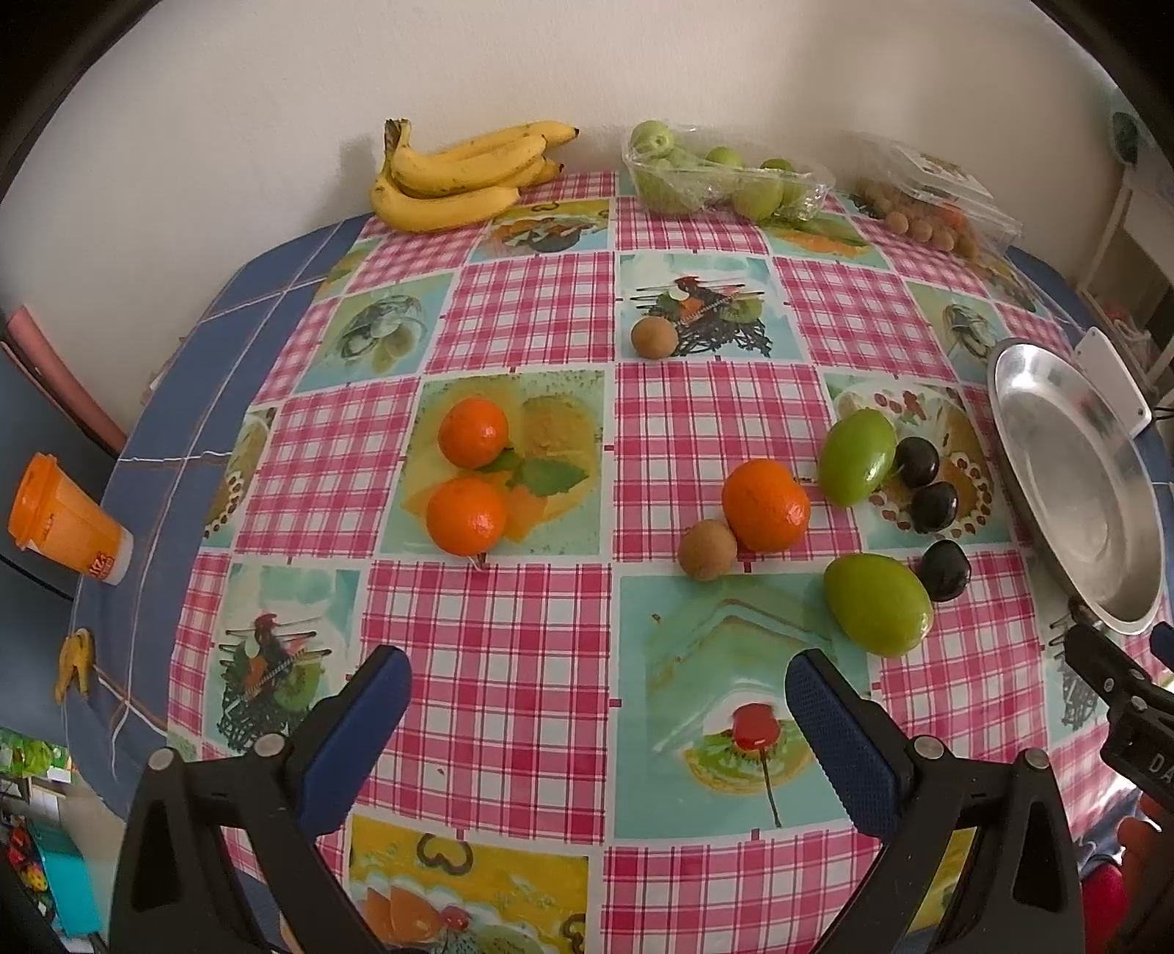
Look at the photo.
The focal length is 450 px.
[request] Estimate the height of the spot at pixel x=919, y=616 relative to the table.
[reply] Approximately 3 centimeters.
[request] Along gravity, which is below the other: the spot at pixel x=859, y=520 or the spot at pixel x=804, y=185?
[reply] The spot at pixel x=859, y=520.
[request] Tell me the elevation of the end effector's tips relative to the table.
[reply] Approximately 6 centimeters.
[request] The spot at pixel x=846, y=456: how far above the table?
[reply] Approximately 3 centimeters.
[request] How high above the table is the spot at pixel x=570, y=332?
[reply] Approximately 0 centimeters.
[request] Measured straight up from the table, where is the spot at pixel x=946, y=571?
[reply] Approximately 2 centimeters.
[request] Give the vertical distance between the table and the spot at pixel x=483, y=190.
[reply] Approximately 3 centimeters.
